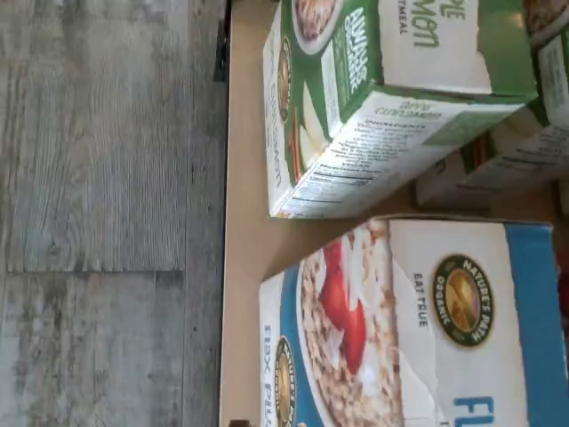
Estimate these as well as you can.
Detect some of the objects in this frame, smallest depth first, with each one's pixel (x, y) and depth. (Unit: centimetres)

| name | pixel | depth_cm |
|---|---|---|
| blue white oatmeal box | [391, 322] | 16.5 |
| green white oatmeal box | [362, 97] | 19.3 |
| green white oatmeal box | [528, 149] | 28.5 |

